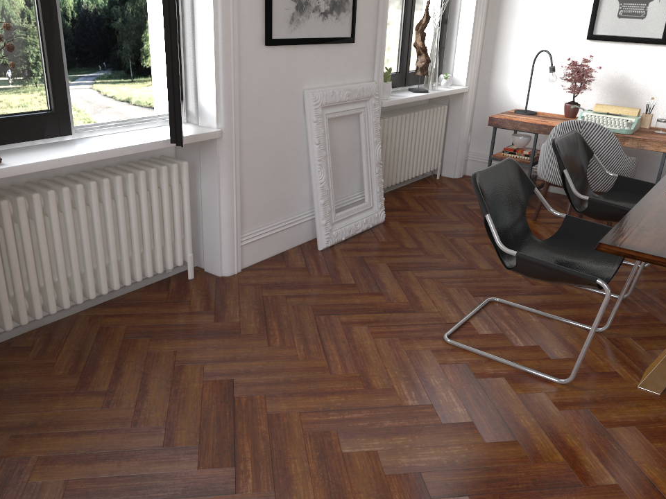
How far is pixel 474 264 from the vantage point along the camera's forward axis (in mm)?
4141

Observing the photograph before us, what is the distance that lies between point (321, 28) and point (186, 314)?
1993mm

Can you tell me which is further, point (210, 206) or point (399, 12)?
point (399, 12)

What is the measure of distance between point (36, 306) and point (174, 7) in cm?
153

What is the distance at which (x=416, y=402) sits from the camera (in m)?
2.65

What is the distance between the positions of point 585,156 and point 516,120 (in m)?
1.12

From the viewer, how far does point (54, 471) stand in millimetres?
2159

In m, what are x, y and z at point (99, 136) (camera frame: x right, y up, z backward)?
(-1.18, 0.57, -3.11)

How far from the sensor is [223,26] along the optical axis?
3258 mm

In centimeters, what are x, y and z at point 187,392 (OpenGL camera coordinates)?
(-63, -62, -264)

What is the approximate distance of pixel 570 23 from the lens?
547 centimetres

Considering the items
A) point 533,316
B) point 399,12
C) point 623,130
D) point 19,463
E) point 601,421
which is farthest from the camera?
point 399,12

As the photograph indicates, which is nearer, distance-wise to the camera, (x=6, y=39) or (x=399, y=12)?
(x=6, y=39)

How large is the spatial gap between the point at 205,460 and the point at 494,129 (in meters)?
4.07

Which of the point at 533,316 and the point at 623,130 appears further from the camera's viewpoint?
the point at 623,130

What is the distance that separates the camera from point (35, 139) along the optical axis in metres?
2.86

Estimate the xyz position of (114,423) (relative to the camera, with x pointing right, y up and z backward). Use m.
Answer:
(-0.87, -0.69, -2.42)

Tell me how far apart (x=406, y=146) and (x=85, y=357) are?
11.5 ft

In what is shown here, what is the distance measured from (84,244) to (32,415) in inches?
36.4

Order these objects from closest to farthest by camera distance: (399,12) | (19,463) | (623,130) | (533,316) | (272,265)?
(19,463) → (533,316) → (272,265) → (623,130) → (399,12)

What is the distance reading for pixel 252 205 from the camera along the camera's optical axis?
3.83 m

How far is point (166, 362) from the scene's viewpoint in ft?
9.36

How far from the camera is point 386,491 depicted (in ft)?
7.03
